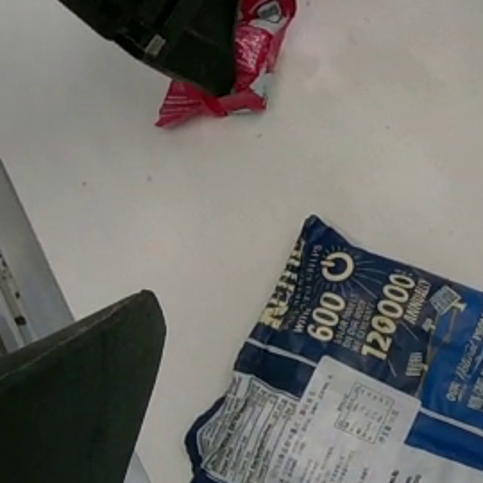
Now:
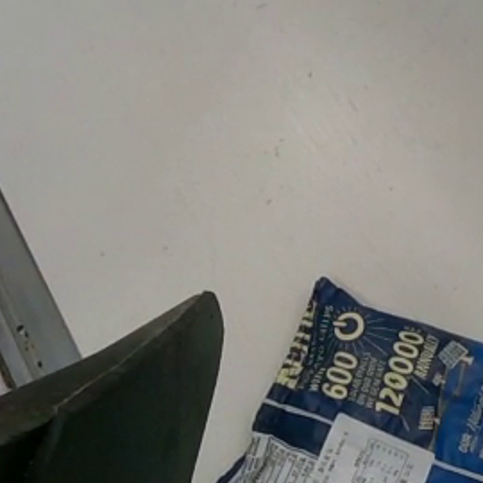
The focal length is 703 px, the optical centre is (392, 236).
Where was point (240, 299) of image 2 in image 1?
[225, 236]
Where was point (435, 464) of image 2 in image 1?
[421, 411]
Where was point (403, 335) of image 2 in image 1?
[393, 278]
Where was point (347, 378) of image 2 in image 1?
[334, 320]
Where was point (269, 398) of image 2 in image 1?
[252, 337]
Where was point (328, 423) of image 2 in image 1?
[312, 365]
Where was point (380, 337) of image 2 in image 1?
[369, 279]
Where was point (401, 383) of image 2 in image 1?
[390, 327]
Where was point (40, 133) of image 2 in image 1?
[21, 54]
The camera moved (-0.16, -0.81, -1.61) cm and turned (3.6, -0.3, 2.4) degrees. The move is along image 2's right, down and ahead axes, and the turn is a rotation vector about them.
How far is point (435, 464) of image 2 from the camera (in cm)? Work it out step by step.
In image 1: (421, 411)
Lens distortion: small
Without the rotation = (421, 411) rotated by (-3.6, 0.3, -2.4) degrees = (434, 457)
Parallax in y = 457 − 464 = -7 px, too small to triangulate
Estimated depth ≈ 32.3 cm
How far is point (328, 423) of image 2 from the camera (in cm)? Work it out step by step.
In image 1: (312, 365)
Lens distortion: small
Without the rotation = (312, 365) rotated by (-3.6, 0.3, -2.4) degrees = (321, 414)
Parallax in y = 414 − 423 = -9 px, too small to triangulate
Estimated depth ≈ 33.2 cm
